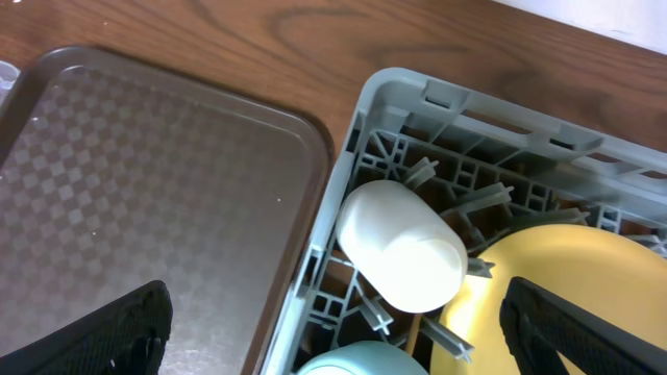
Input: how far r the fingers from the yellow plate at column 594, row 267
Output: Around 18.5 cm.
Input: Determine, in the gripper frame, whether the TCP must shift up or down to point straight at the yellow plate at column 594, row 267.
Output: Down.
